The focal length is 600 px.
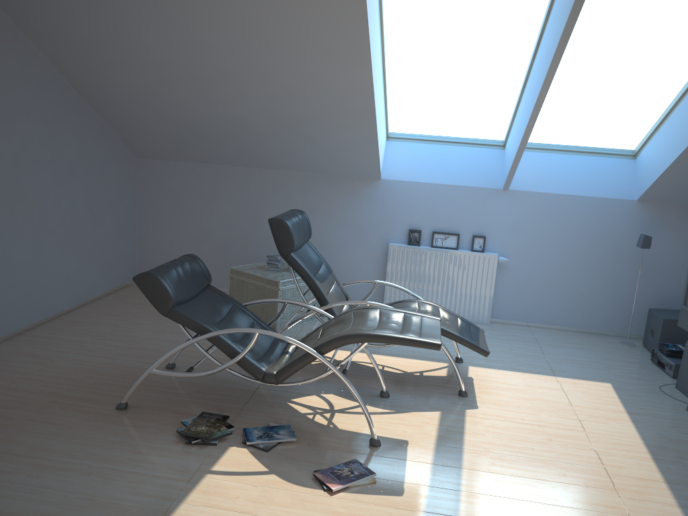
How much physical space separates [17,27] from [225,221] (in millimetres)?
2892

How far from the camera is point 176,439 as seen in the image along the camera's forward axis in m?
3.66

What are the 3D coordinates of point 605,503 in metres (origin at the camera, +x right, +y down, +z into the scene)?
(1.46, 1.37, 3.33)

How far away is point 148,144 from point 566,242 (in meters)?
4.72

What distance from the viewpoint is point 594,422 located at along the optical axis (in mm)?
4348

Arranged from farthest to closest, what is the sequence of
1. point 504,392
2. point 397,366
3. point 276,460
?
point 397,366, point 504,392, point 276,460

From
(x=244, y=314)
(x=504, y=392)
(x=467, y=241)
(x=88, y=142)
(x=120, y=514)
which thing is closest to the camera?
(x=120, y=514)

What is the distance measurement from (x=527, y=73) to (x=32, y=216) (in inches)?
181

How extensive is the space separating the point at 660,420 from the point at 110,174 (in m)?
5.72

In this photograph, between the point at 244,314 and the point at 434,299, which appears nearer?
the point at 244,314

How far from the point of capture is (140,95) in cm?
562

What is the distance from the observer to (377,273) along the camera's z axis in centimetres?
685

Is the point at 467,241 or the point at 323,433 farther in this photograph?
the point at 467,241

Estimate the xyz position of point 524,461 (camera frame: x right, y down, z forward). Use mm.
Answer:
(1128, 1271, 3725)

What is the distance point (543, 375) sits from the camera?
205 inches

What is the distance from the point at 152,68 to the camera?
16.9ft

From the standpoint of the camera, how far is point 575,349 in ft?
19.7

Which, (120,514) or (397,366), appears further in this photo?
(397,366)

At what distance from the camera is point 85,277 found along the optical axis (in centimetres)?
620

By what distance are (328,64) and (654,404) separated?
3.77 metres

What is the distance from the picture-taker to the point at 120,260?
6876mm

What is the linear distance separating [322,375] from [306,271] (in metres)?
1.12

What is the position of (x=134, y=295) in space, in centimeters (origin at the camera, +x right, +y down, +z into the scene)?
(-236, 43, 670)
